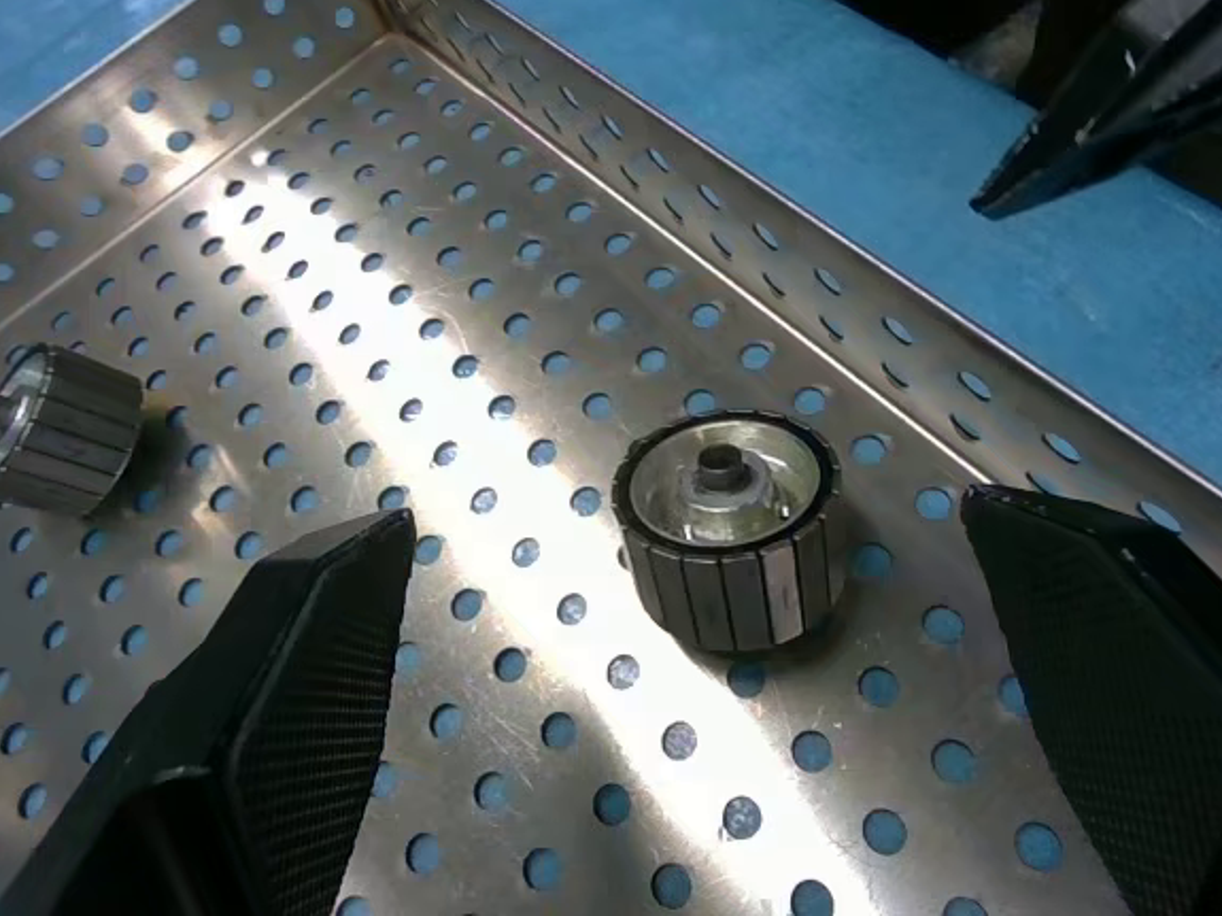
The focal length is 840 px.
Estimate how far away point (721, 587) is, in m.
0.130
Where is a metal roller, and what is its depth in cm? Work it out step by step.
Location: (58, 428)
Endpoints: (31, 504), (80, 356)
Apparent size = √((80 − 31)² + (504 − 356)²) = 156 px
Real size ≈ 3.4 cm
Depth = focal length × real size ÷ apparent size = 840 × 3.4 ÷ 156 = 18.3 cm
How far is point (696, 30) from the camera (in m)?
0.229
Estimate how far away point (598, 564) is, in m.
0.158
